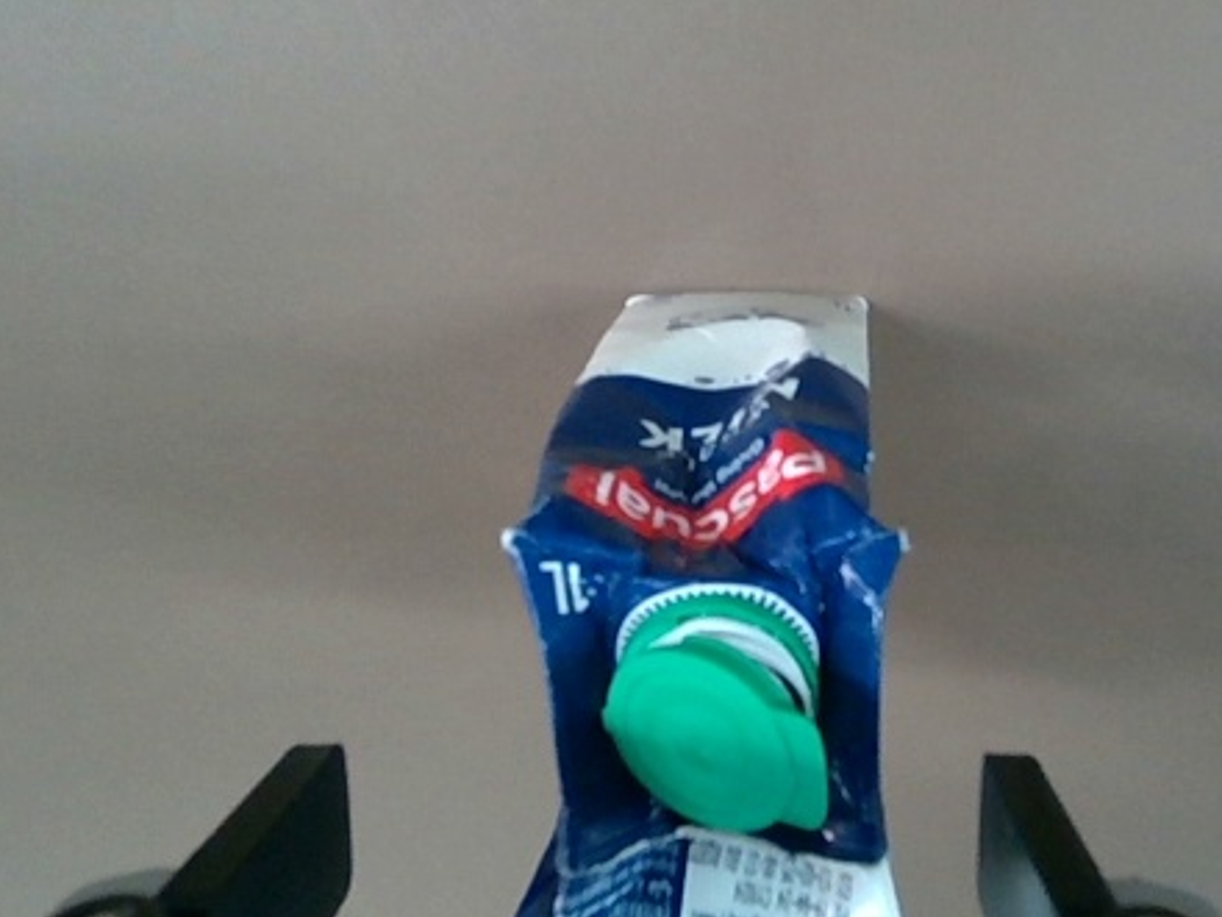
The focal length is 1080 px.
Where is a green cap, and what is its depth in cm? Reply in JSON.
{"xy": [712, 723], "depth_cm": 15.2}
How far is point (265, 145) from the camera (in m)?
0.331
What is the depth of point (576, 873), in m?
0.166
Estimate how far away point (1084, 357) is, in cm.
33.3
